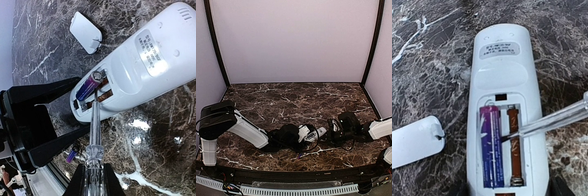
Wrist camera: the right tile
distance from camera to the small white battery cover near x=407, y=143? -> I'd say 12.1 centimeters.
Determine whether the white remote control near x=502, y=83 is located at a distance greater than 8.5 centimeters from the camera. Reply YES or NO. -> YES.
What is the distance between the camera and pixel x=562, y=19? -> Pixel x=562, y=19 sits about 15.7 centimeters away.
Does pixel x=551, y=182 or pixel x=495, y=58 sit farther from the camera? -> Pixel x=495, y=58 is the farther one.
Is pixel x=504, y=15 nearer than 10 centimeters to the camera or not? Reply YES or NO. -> NO.
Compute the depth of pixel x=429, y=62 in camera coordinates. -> Approximately 15.9 centimeters.
